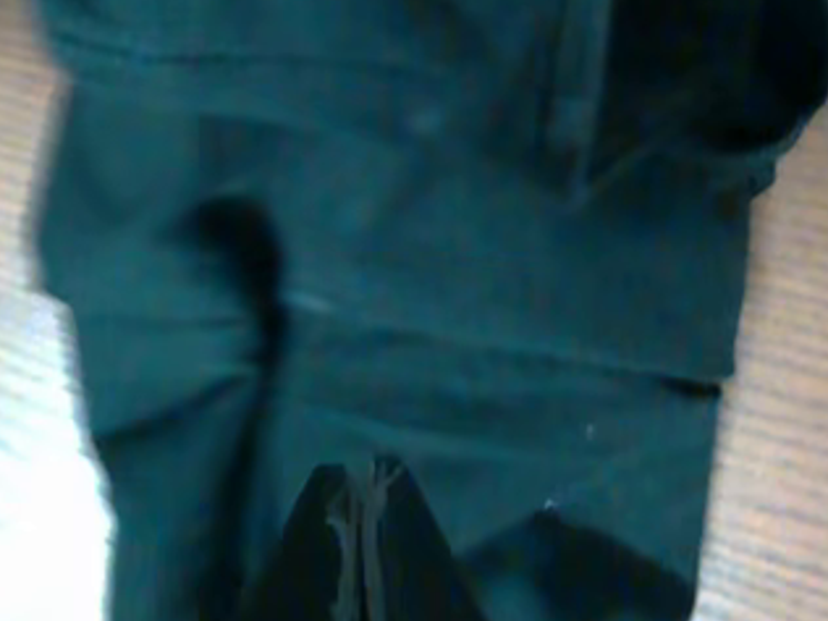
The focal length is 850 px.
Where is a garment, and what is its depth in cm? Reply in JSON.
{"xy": [446, 58], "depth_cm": 18.5}
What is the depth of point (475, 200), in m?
0.191
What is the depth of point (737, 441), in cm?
18.7
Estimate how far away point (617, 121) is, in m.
0.180
